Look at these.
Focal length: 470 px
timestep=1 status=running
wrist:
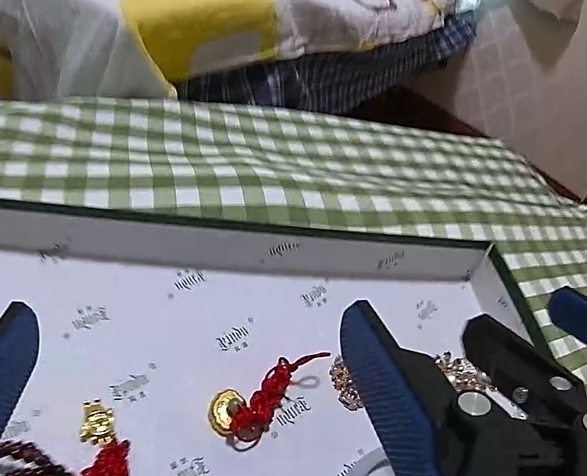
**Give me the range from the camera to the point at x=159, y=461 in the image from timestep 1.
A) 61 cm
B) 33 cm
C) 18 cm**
C

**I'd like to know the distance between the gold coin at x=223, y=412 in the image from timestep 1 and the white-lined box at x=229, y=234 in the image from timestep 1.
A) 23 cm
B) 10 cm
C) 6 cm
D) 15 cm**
B

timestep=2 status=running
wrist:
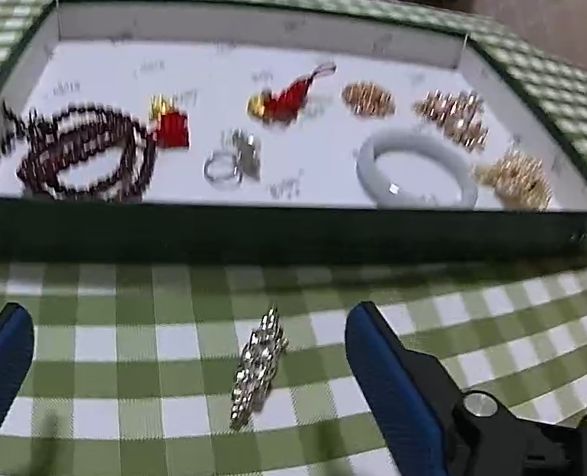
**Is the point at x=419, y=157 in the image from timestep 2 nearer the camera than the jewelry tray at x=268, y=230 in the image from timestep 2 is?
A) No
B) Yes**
A

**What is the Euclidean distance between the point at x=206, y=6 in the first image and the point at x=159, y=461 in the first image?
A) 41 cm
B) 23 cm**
A

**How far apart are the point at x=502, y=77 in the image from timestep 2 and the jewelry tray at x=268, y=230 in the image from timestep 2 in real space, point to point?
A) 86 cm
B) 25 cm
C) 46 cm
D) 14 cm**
B

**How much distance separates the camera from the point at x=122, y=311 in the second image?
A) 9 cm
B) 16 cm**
B

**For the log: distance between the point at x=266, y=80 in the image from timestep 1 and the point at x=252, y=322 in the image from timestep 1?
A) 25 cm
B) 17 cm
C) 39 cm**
C

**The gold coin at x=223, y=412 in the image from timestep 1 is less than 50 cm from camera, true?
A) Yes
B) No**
A

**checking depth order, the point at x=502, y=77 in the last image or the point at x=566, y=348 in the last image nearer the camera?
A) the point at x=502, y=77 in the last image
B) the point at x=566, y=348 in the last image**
B

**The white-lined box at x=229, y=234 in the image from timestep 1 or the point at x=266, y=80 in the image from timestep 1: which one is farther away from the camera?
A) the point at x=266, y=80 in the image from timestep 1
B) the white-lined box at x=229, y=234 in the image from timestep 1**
A

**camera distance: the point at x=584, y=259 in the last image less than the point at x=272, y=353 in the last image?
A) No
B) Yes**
A

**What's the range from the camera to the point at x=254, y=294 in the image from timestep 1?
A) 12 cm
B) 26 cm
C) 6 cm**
B

